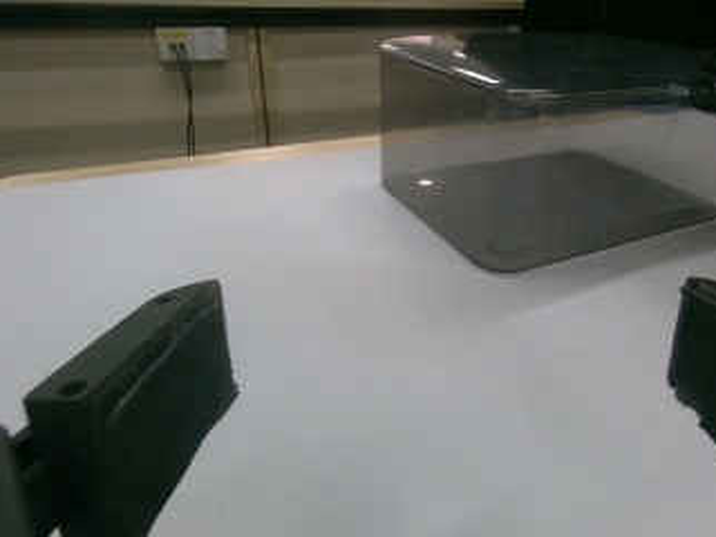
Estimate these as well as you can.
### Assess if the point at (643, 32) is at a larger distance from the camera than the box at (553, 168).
yes

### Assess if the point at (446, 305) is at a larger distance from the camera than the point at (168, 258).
no

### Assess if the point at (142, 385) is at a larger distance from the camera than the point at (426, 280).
no

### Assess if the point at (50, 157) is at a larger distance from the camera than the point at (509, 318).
yes

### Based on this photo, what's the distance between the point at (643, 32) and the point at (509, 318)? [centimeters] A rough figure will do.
approximately 146 centimetres

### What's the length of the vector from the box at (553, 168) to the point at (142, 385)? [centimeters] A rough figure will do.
approximately 23 centimetres

